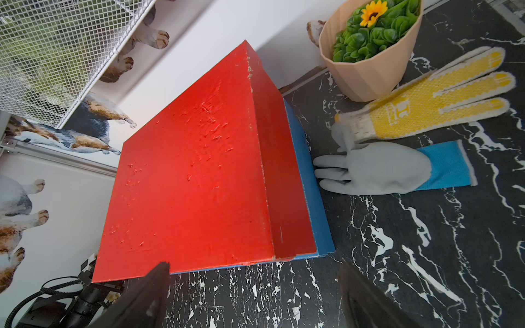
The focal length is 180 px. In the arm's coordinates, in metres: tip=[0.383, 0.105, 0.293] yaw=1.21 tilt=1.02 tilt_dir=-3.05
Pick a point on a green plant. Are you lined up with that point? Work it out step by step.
Green plant: pixel (361, 41)
Going straight down, the gripper lands at: (354, 258)
Offset right in the picture ≈ 0.083 m
Offset up in the picture ≈ 0.287 m
Picture right, in the arm's axes = (cos(yaw), sin(yaw)) = (cos(1.21), sin(1.21)) = (0.353, 0.936)
Picture up, in the arm's axes = (-sin(yaw), cos(yaw)) = (-0.936, 0.353)
Move = offset right * picture right + offset up * picture up = 0.083 * (0.353, 0.936) + 0.287 * (-0.936, 0.353) = (-0.239, 0.179) m
New position = tip + move = (0.383, 0.105) + (-0.239, 0.179) = (0.144, 0.284) m
Distance to move = sqrt((-0.239)^2 + 0.179^2) = 0.299 m
Lined up (within 0.02 m)? 0.299 >= 0.02, so no
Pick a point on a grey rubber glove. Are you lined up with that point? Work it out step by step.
Grey rubber glove: pixel (381, 167)
Going straight down, the gripper lands at: (354, 258)
Offset right in the picture ≈ 0.068 m
Offset up in the picture ≈ 0.126 m
Picture right, in the arm's axes = (cos(yaw), sin(yaw)) = (cos(1.21), sin(1.21)) = (0.353, 0.936)
Picture up, in the arm's axes = (-sin(yaw), cos(yaw)) = (-0.936, 0.353)
Move = offset right * picture right + offset up * picture up = 0.068 * (0.353, 0.936) + 0.126 * (-0.936, 0.353) = (-0.094, 0.108) m
New position = tip + move = (0.383, 0.105) + (-0.094, 0.108) = (0.289, 0.213) m
Distance to move = sqrt((-0.094)^2 + 0.108^2) = 0.143 m
Lined up (within 0.02 m)? 0.143 >= 0.02, so no
